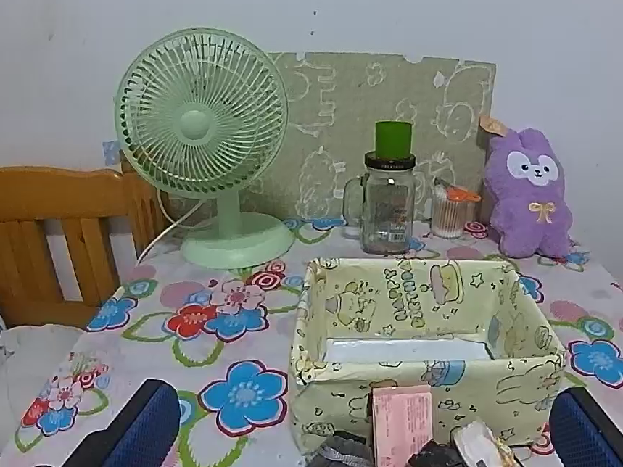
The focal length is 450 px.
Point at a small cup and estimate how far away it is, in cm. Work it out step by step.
Location: (452, 213)
Opposite edges: (431, 204), (473, 220)
Apparent size = sqrt((473 - 431)^2 + (220 - 204)^2) = 45 px
Real size ≈ 7.6 cm
Depth = focal length * real size / apparent size = 450 * 7.6 / 45 = 76.0 cm
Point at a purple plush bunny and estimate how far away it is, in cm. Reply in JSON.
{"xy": [527, 196], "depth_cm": 65.0}
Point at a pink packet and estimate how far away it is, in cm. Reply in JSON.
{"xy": [401, 423], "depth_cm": 28.5}
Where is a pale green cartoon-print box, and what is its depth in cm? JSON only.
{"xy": [423, 328], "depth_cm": 44.2}
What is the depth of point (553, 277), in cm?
60.7
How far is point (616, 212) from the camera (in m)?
0.804
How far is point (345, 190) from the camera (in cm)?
76.3
